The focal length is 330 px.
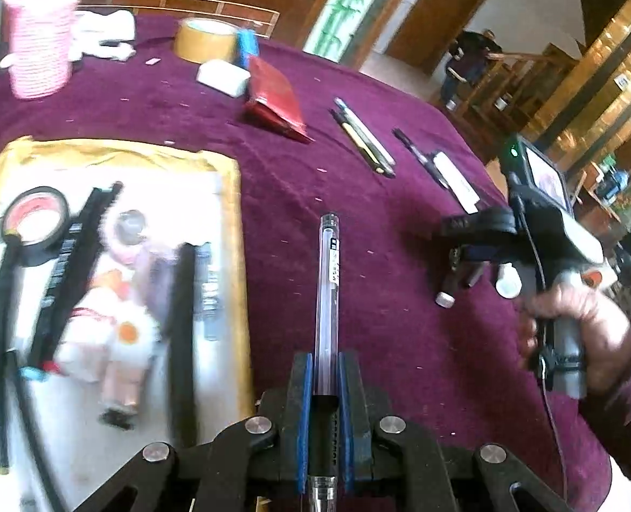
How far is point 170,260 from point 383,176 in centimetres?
29.0

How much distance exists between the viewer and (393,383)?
0.227 meters

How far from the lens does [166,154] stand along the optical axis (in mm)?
211

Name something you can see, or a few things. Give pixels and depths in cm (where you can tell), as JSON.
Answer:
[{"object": "yellow tray", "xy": [234, 236], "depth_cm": 18.8}, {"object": "clear pen", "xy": [326, 338]}]

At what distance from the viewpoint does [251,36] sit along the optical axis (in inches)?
16.21

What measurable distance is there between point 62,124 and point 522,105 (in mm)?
3810

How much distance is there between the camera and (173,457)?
62mm

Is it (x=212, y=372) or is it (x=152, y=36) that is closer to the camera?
(x=212, y=372)

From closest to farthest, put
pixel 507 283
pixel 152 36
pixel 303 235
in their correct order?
pixel 303 235
pixel 507 283
pixel 152 36

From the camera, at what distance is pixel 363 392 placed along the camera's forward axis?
9.2 centimetres

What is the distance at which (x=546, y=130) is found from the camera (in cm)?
168.8

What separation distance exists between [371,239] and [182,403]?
0.742 ft

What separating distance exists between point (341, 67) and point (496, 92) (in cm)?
316.5

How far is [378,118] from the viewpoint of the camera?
510 mm

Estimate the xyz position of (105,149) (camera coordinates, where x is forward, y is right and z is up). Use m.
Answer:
(0.192, -0.149, 0.078)

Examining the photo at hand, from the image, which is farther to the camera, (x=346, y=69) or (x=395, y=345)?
(x=346, y=69)

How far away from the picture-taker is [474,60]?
2.372m

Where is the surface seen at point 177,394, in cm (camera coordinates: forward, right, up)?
(14.8, -7.2, -7.0)
